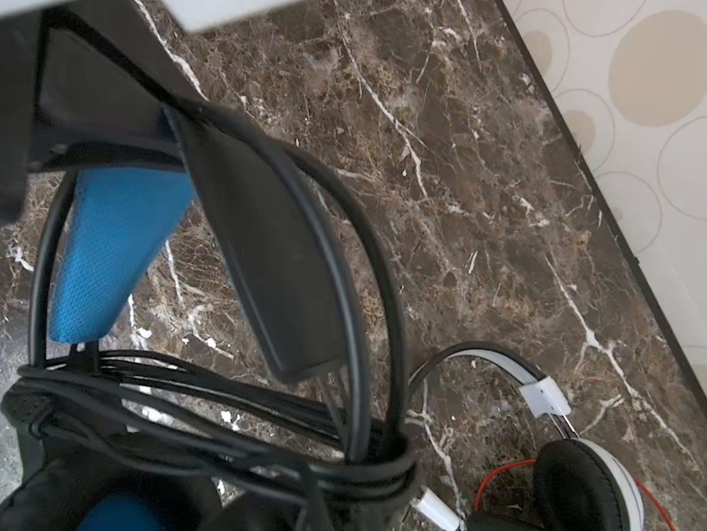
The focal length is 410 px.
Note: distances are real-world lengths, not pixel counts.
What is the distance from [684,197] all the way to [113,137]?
562mm

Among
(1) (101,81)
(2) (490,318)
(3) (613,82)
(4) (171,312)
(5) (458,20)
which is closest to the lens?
(1) (101,81)

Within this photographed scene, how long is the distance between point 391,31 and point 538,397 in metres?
0.414

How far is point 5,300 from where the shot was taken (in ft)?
1.139

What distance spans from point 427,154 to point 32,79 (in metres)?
0.424

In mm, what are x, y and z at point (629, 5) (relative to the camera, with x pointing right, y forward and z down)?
(291, 460, -255)

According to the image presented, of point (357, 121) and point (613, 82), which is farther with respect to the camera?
point (613, 82)

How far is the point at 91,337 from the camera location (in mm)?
190

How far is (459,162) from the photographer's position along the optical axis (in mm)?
486

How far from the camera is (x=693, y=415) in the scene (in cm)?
47.9

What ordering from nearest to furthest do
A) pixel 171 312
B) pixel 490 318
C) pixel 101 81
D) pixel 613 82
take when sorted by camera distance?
pixel 101 81 → pixel 171 312 → pixel 490 318 → pixel 613 82

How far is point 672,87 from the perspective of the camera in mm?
451

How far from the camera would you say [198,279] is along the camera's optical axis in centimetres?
38.8

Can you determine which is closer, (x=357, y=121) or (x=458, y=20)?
(x=357, y=121)

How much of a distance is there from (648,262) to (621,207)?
72 mm

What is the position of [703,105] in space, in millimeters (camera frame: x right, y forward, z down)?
(348, 432, -148)

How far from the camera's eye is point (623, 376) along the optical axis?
0.470 m

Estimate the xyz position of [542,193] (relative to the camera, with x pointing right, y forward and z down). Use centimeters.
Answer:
(22.3, 50.2, -7.8)

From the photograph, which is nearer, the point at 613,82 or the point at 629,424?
the point at 629,424

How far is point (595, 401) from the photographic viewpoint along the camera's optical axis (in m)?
0.455

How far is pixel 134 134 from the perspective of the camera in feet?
0.400

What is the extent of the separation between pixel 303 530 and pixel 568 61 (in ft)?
1.986

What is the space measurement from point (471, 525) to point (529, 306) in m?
0.222
